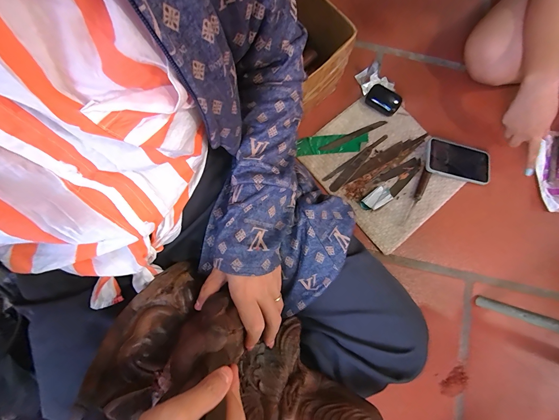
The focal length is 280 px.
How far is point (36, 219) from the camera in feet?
0.665

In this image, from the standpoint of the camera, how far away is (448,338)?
1.808 feet

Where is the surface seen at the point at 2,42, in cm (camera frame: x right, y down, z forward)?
(-13.5, -8.2, 13.4)

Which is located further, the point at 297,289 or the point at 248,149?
the point at 297,289

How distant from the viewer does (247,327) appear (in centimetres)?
28.2

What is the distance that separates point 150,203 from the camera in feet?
0.848

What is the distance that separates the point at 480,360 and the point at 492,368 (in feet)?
0.082

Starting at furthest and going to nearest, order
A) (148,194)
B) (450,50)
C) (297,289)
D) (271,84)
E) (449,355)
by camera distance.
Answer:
1. (450,50)
2. (449,355)
3. (297,289)
4. (271,84)
5. (148,194)

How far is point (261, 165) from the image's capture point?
0.303 metres

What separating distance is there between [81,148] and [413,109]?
74.4cm

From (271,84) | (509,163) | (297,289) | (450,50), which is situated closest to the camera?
(271,84)

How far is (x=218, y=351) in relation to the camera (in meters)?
0.265

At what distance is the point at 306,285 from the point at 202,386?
164 mm

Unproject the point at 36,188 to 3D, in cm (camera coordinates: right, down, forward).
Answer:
(-17.8, -1.6, 20.1)

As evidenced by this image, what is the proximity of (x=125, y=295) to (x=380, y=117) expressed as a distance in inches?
24.40

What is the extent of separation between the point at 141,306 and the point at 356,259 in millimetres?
256

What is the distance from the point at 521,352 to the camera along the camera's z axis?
0.547 m

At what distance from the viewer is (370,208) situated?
58.9 centimetres

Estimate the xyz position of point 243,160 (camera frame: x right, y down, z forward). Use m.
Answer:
(-0.040, -0.054, 0.303)

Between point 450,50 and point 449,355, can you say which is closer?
point 449,355

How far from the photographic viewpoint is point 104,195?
0.242 m

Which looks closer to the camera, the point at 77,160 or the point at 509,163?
the point at 77,160

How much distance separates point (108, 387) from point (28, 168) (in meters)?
0.201
